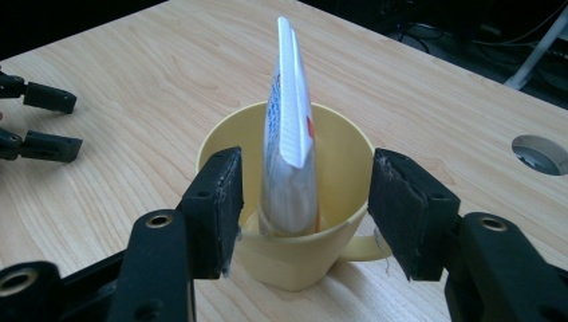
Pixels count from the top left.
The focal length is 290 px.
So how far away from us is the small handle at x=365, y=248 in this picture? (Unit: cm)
Close to 18.2 cm.

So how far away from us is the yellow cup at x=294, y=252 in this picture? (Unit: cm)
Close to 12.2 cm.

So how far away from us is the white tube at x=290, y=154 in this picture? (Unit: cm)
Close to 6.7 cm.

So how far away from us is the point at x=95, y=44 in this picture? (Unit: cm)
Close to 39.8 cm.

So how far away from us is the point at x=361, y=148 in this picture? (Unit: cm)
Close to 15.0 cm.

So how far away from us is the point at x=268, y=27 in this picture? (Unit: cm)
Close to 42.2 cm.

